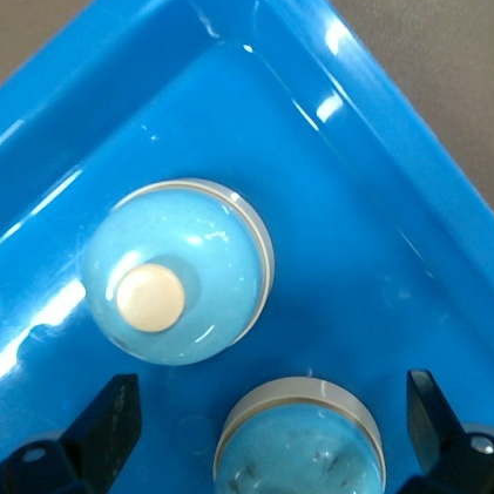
(1) What's the fingertip-to-target distance if the target is the light-blue bell at column 298, row 447?
Solution: 2.5 cm.
